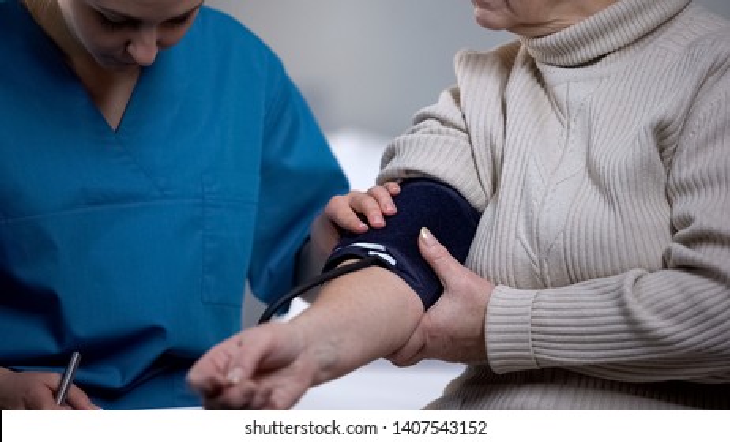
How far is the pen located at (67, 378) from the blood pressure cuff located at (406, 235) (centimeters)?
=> 41.2 cm
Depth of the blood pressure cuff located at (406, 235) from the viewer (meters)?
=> 1.710 m
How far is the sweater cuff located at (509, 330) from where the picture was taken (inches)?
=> 64.4 in
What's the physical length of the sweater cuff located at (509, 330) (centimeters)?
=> 8.1 cm
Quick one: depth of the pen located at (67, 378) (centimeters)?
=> 182.5 cm
